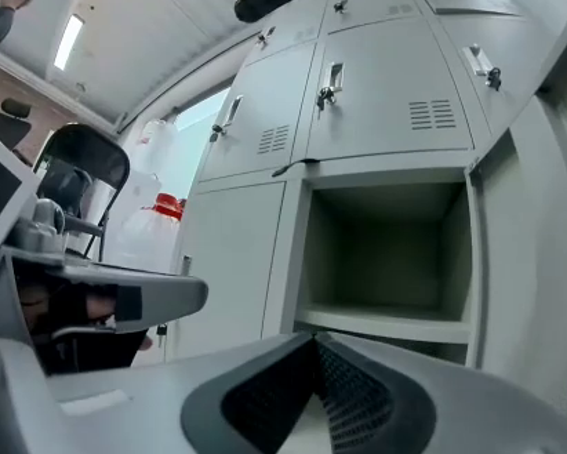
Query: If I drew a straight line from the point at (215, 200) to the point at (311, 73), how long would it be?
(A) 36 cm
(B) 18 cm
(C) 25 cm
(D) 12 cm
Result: A
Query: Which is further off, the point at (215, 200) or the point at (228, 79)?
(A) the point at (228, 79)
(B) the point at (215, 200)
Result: A
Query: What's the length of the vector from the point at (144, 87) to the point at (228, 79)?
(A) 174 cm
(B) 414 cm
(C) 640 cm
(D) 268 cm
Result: A
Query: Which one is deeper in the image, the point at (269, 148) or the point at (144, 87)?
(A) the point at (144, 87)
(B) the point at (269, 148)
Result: A
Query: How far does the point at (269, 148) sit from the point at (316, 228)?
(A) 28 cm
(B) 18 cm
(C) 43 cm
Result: B
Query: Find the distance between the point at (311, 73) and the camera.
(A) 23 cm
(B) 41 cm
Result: B
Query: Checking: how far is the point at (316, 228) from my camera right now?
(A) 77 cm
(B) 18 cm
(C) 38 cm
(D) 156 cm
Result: C
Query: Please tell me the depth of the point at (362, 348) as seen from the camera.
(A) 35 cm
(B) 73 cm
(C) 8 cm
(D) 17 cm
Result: C
